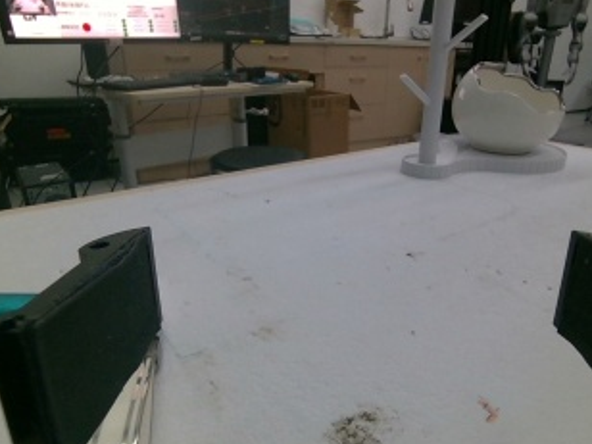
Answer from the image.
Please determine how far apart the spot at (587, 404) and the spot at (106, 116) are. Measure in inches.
92.5 inches
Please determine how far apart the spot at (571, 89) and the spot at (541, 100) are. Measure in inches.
181.0 inches
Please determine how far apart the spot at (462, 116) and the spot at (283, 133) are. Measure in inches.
76.2 inches
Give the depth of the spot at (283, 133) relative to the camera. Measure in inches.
94.7 inches
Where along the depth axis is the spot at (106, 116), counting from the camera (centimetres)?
216.2 centimetres
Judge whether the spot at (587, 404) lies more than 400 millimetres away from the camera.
No
